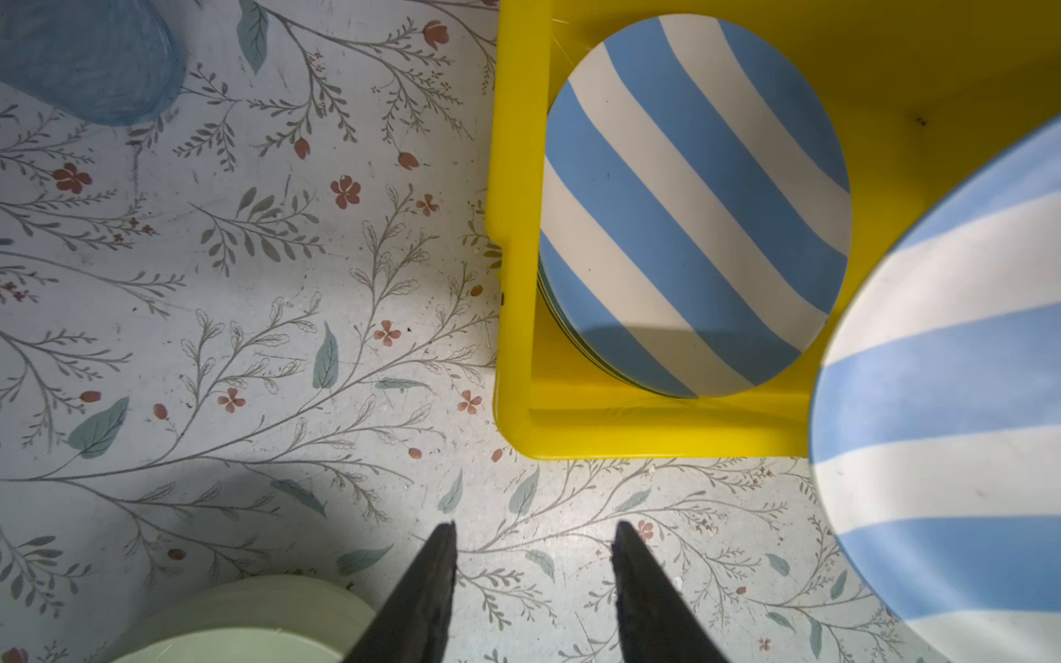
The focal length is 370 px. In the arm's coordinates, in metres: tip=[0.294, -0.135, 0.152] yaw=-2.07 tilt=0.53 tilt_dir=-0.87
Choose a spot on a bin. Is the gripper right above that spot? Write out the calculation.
Bin: at (518, 230)
Where the gripper would land: (478, 426)
Offset right in the image ~ 0.005 m
Offset up in the image ~ 0.087 m
Image right, in the arm's axes = (cos(yaw), sin(yaw)) = (cos(-2.07), sin(-2.07)) = (-0.479, -0.878)
Image up, in the arm's axes = (-sin(yaw), cos(yaw)) = (0.878, -0.479)
Move = offset right * image right + offset up * image up = 0.005 * (-0.479, -0.878) + 0.087 * (0.878, -0.479) = (0.074, -0.046) m
New position = tip + move = (0.294, -0.135) + (0.074, -0.046) = (0.368, -0.181) m
Length of the move = sqrt(0.074**2 + (-0.046)**2) = 0.087 m
Lined up (within 0.02 m)? 0.087 >= 0.02, so no
